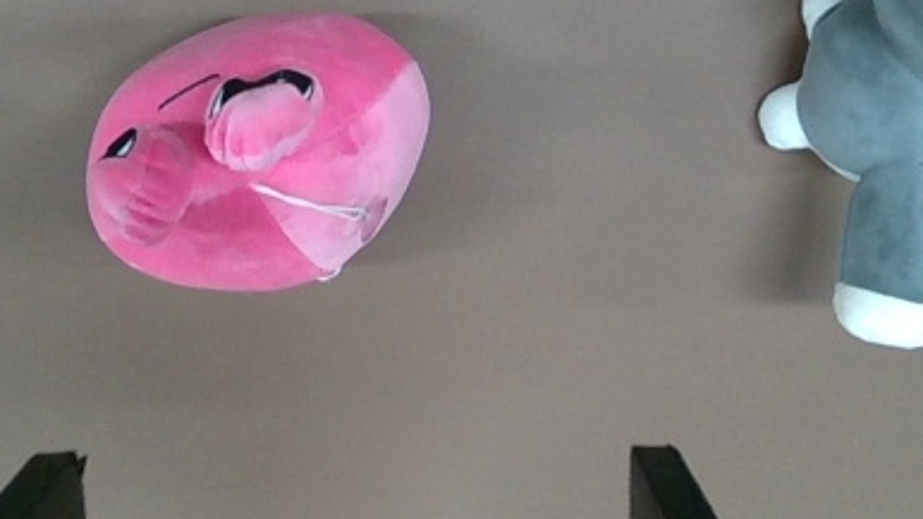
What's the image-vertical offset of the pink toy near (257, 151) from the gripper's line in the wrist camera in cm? up by 2.4 cm
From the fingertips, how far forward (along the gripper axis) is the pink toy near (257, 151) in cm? around 22.1 cm
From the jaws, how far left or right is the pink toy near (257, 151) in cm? left by 5.4 cm
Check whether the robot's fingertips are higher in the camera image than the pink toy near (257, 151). no
